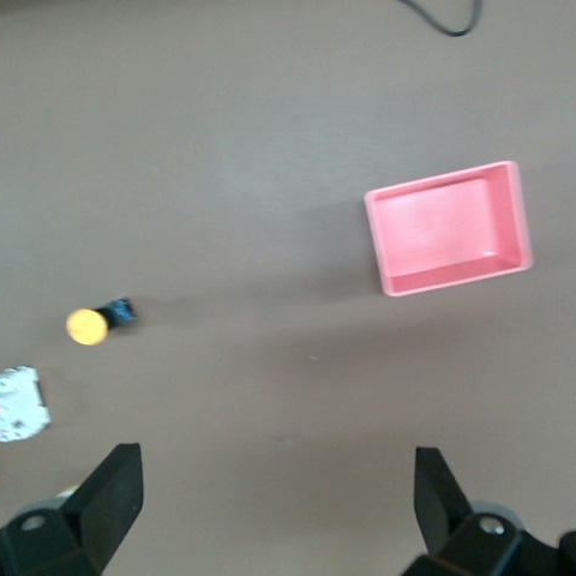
In the wrist camera view, aligning the jaws with the pink bin at 448,228 takes a move of 17 centimetres right and 9 centimetres up.
The along-axis distance from the fingertips to the yellow button at 85,324 works out to 33 centimetres.
Ignoring sideways offset, the pink bin at 448,228 is ahead of the fingertips along the gripper's axis by 37 centimetres.
I need to move sideways to line up with the yellow button at 85,324, and the move is 23 centimetres left.
